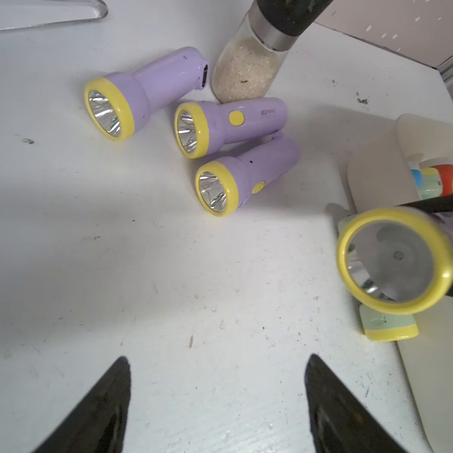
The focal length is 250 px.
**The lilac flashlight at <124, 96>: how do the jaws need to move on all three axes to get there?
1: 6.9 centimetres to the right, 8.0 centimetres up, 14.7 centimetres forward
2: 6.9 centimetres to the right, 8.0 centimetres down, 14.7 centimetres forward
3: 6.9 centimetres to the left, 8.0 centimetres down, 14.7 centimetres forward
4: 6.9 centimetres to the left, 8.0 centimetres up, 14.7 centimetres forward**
4: 6.9 centimetres to the left, 8.0 centimetres up, 14.7 centimetres forward

